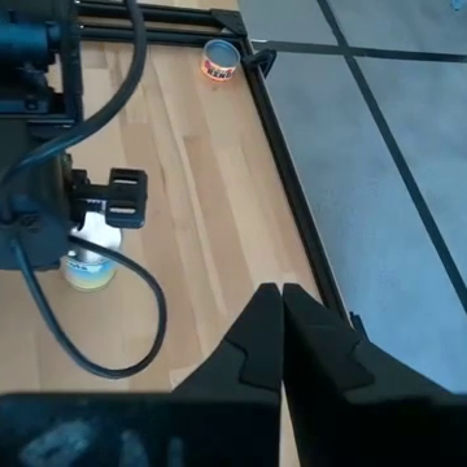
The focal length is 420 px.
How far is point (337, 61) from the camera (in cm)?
227.8
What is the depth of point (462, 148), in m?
2.31
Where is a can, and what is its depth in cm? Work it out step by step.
Pixel: (222, 57)
Opposite edges: (204, 52), (235, 68)
Apparent size = √((235 − 204)² + (68 − 52)²) = 35 px
Real size ≈ 6.0 cm
Depth = focal length × real size ÷ apparent size = 420 × 6.0 ÷ 35 = 72.0 cm
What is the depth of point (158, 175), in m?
0.62
